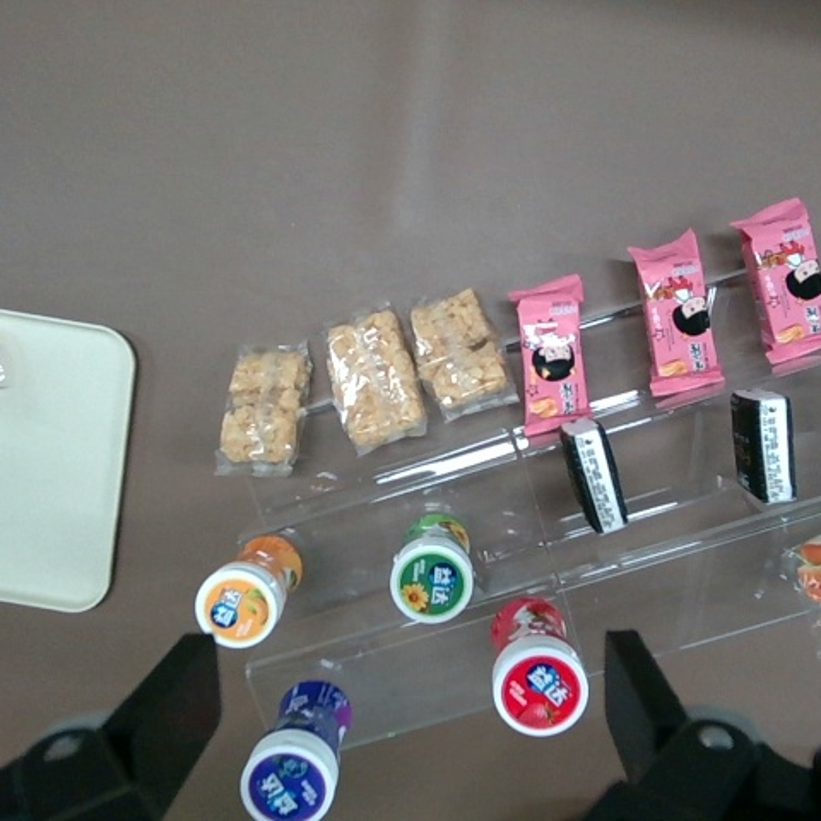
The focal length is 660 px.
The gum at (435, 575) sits 0.29 m from the gripper's fingertips.
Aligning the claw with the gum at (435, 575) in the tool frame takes 0.01 m left and 0.09 m down.
